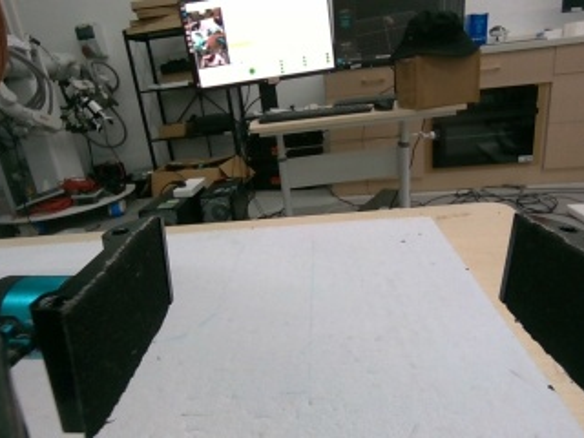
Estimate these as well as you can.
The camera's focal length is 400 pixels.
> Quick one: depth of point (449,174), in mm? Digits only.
2676
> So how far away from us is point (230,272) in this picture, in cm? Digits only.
35.8
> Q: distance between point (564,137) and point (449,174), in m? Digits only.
0.708
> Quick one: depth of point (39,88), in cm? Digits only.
271.9
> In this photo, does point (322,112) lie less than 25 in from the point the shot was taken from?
no
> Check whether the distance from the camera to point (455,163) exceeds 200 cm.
yes
